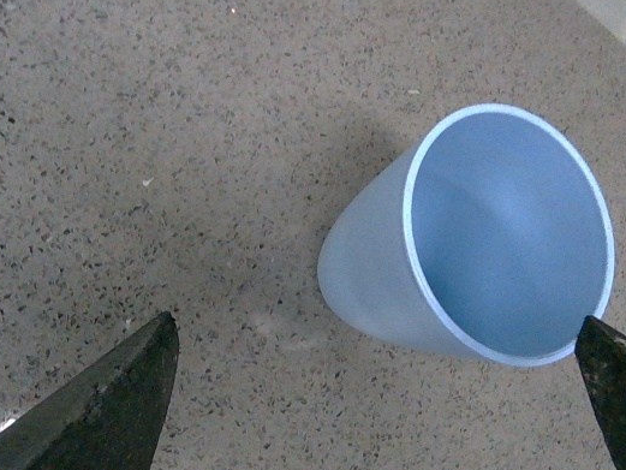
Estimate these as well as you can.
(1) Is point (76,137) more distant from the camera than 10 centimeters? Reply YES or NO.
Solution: YES.
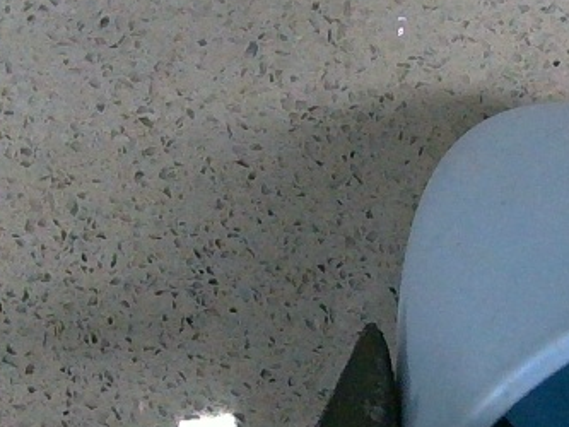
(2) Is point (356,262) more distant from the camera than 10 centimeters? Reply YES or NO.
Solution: YES.
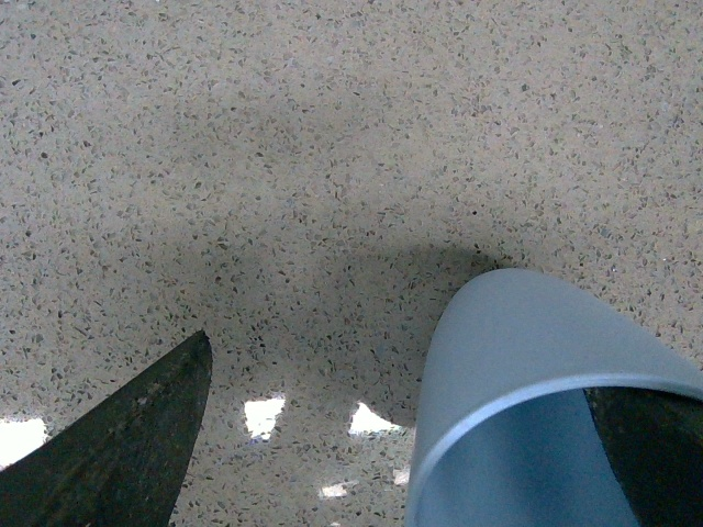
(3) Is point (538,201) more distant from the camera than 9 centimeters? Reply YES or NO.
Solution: YES.
